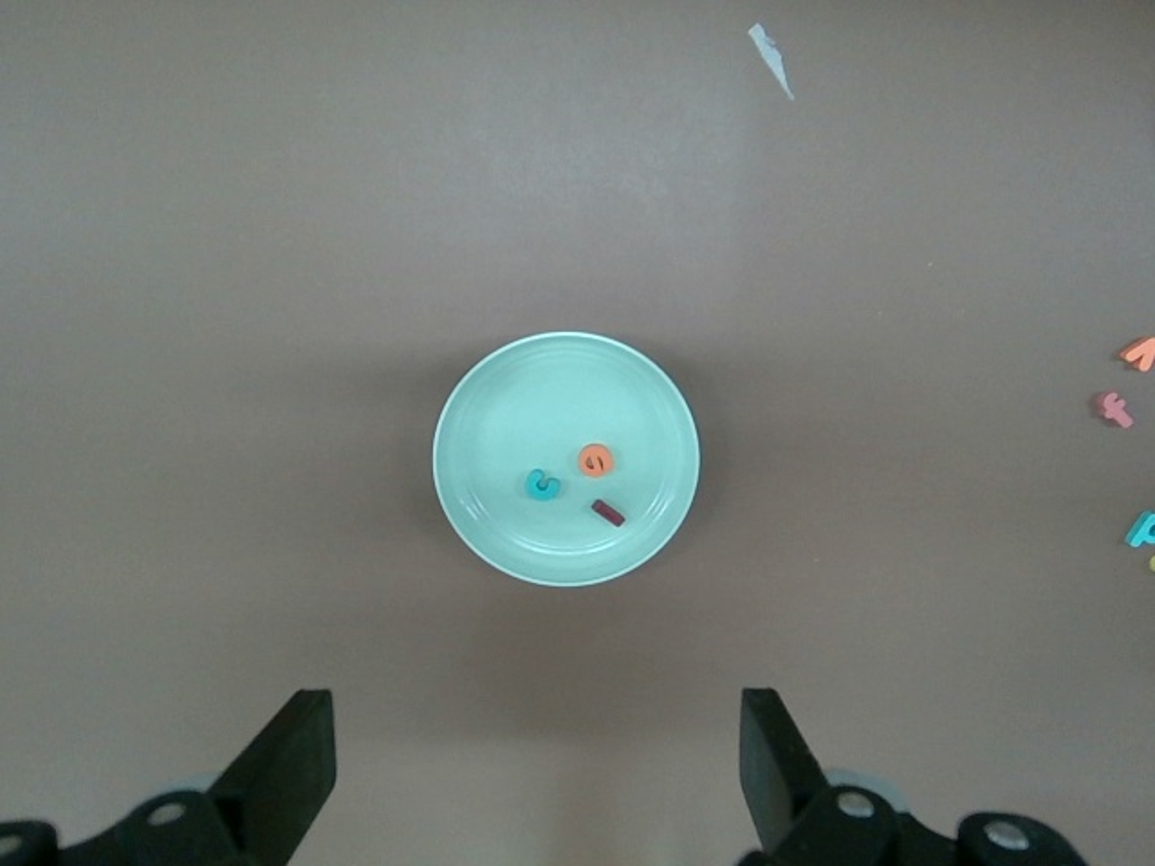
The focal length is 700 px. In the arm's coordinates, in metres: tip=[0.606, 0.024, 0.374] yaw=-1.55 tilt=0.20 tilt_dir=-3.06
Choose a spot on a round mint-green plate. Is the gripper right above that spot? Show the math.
Round mint-green plate: at (551, 396)
Going straight down, the gripper lands at: (562, 379)
Gap right in the picture ~ -0.008 m
Gap up in the picture ~ -0.013 m
Picture right, in the arm's axes = (cos(yaw), sin(yaw)) = (cos(-1.55), sin(-1.55)) = (0.021, -1.000)
Picture up, in the arm's axes = (-sin(yaw), cos(yaw)) = (1.000, 0.021)
Move = gap right * picture right + gap up * picture up = -0.008 * (0.021, -1.000) + (-0.013) * (1.000, 0.021) = (-0.013, 0.008) m
Target = tip + move = (0.606, 0.024) + (-0.013, 0.008) = (0.593, 0.032) m
Distance to move = sqrt((-0.013)**2 + 0.008**2) = 0.015 m
Lined up (within 0.02 m)? 0.015 < 0.02, so yes
